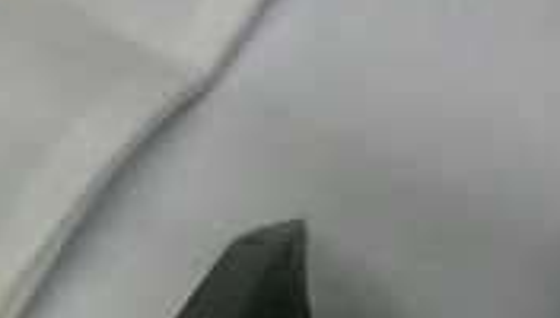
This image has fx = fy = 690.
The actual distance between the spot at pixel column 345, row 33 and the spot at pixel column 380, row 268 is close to 5cm.
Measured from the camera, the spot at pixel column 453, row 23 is 15cm away.
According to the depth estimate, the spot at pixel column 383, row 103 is 14cm from the camera.
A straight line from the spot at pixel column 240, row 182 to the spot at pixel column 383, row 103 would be 3cm long.
